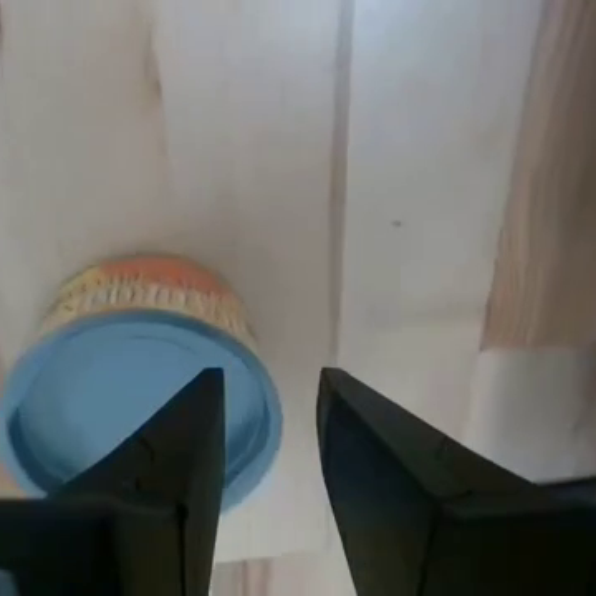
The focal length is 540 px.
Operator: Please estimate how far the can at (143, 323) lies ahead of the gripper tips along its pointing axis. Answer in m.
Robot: It's 0.012 m.
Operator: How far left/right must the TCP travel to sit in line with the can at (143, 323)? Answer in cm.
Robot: That's 2.8 cm left.
